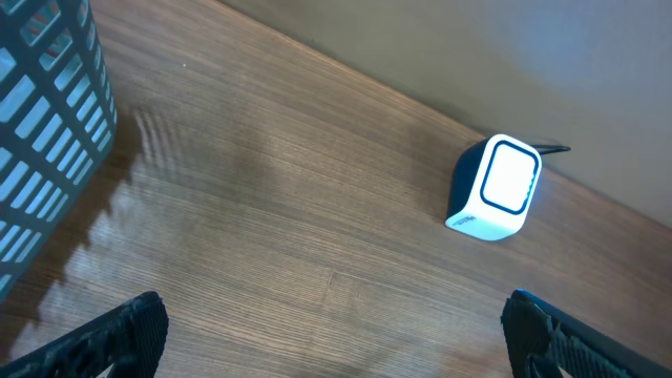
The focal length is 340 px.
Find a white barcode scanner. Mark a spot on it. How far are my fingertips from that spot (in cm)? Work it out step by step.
Where the fingertips would meet: at (333, 310), depth ≈ 9.5 cm
White barcode scanner: at (496, 176), depth ≈ 42.6 cm
Ahead = object depth - fingertip depth = 42.6 - 9.5 = 33.1 cm
Right of the fingertips ≈ 20.0 cm
Down from the fingertips ≈ -5.0 cm
Straight-line distance = sqrt(ahead^2 + right^2 + down^2) = sqrt(33.1^2 + 20.0^2 + (-5.0)^2) = 39.0 cm
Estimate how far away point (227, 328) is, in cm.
35.1
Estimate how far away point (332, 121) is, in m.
0.461
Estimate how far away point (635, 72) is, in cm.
37.7
